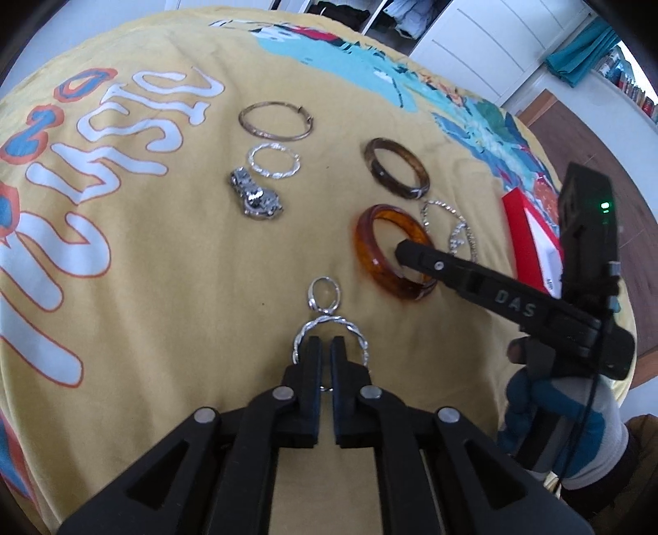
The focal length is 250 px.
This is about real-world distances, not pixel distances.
Question: How much is the distance from the spot at pixel column 153, row 336 to the spot at pixel column 496, row 276? Answer in a sentence.
Answer: It comes to 15.4 cm.

Question: Please report the distance between the lens and the spot at pixel column 496, row 276. Tell me briefly.
Answer: Roughly 9.9 cm from the viewpoint.

Question: Is the spot at pixel column 453, row 182 at less than 13 cm from the camera? (Y/N)
Answer: N.

Question: The spot at pixel column 413, row 69 closer than the spot at pixel column 153, row 336? (Y/N)
Answer: N.

Question: What's the depth to the spot at pixel column 520, row 386? Answer in a sentence.
Answer: It's roughly 11.4 cm from the lens.

Question: Estimate the camera's range to the spot at pixel column 235, row 205. Tell me briefly.
Answer: Roughly 13.7 cm from the viewpoint.

Question: i need the depth for the spot at pixel column 494, row 371
Tell me briefly.
Answer: About 16.6 cm from the camera.

Question: Distance, the spot at pixel column 235, row 205 to the spot at pixel column 453, row 182? Tell me briefly.
Answer: About 26.3 cm, straight-line.

